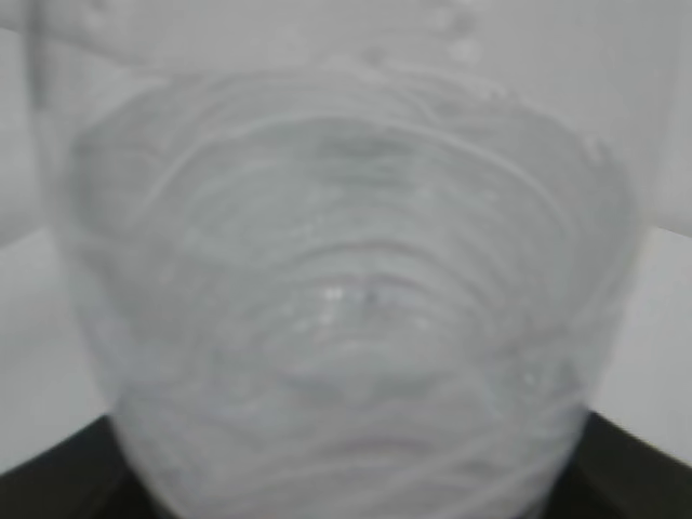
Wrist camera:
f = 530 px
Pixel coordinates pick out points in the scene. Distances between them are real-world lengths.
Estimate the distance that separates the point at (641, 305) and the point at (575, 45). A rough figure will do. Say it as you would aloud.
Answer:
Eighteen centimetres
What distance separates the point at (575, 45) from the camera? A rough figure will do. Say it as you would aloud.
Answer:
Thirty-eight centimetres
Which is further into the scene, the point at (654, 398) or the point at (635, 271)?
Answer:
The point at (635, 271)
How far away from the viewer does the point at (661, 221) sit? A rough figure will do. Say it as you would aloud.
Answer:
Forty-two centimetres
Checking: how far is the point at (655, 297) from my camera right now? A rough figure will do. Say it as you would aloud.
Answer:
Thirty-four centimetres
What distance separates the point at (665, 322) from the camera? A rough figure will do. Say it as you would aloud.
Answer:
Thirty-two centimetres
